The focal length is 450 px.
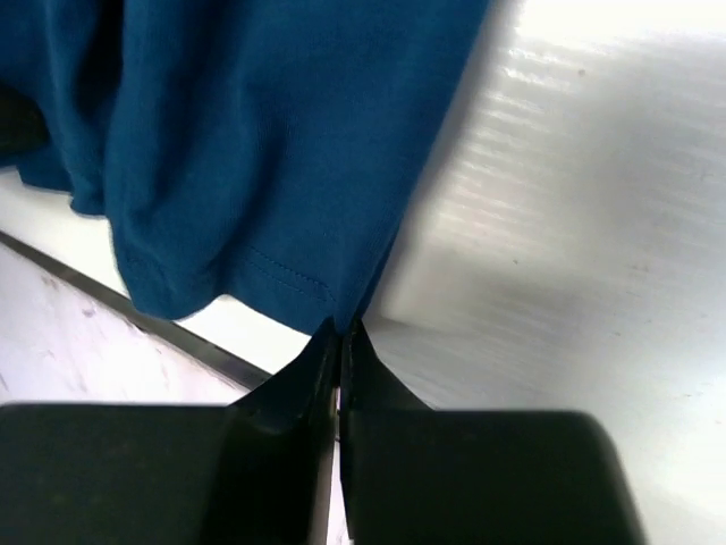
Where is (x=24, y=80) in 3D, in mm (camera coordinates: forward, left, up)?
(159, 123, 72)

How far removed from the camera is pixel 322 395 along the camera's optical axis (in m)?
0.085

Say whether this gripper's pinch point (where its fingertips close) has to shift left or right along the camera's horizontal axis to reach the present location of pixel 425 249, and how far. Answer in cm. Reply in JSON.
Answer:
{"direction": "right", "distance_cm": 2.3}

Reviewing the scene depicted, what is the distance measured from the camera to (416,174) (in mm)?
110

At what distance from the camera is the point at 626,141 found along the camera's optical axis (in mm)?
88

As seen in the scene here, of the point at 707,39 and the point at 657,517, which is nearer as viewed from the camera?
the point at 707,39

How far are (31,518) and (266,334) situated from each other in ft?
0.459

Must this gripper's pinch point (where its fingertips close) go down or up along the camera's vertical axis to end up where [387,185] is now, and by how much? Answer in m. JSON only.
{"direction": "up", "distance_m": 0.040}

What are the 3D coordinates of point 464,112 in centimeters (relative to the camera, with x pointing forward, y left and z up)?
(10.0, -2.3, 3.7)

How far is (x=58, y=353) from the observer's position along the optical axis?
0.894ft

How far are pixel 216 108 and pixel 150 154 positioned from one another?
0.082 feet

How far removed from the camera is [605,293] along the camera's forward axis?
0.338 ft

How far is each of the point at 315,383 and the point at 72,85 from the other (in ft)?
0.407

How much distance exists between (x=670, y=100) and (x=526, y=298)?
2.03 inches

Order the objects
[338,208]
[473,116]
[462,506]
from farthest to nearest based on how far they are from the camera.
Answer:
[338,208], [473,116], [462,506]

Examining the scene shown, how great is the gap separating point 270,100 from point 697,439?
138mm

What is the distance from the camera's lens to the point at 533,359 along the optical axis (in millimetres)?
120

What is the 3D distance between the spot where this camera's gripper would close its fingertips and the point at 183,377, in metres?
0.105

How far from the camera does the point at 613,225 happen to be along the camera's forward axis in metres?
0.096

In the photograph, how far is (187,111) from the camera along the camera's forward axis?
5.03 inches

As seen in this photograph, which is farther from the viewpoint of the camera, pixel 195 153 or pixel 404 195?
pixel 195 153

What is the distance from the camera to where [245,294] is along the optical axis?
15.6cm

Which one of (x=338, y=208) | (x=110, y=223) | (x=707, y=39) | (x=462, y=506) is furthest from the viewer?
(x=110, y=223)

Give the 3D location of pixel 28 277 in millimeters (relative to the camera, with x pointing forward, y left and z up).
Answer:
(243, 185, 1)

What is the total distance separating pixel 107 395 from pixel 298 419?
250 mm

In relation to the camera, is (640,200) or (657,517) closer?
(640,200)

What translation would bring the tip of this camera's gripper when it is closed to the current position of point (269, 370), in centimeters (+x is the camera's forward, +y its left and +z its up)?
(3.0, 3.2, -2.0)
